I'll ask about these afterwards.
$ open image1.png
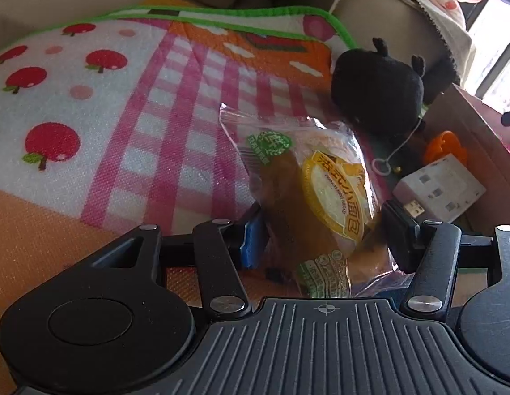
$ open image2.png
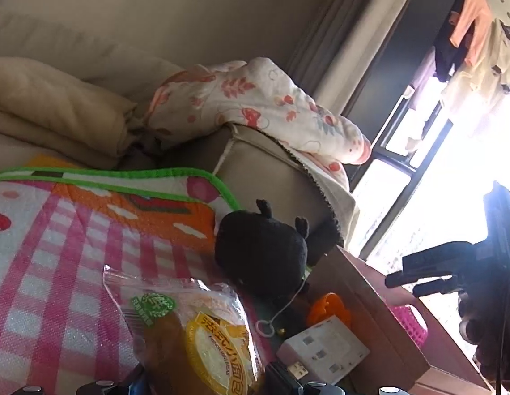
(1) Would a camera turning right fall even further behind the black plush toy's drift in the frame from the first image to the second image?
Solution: yes
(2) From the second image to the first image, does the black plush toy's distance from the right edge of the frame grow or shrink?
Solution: shrink
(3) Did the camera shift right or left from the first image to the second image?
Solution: right
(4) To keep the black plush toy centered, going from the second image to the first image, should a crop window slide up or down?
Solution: up
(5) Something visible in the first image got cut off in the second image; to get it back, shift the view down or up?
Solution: down
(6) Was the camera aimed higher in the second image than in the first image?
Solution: yes
